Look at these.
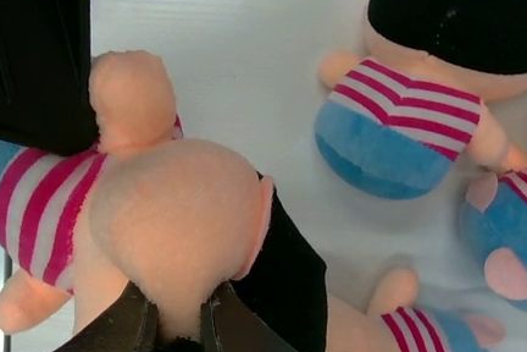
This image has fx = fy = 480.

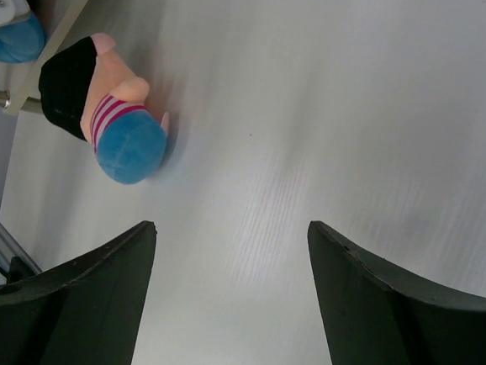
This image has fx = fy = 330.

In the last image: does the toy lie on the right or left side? left
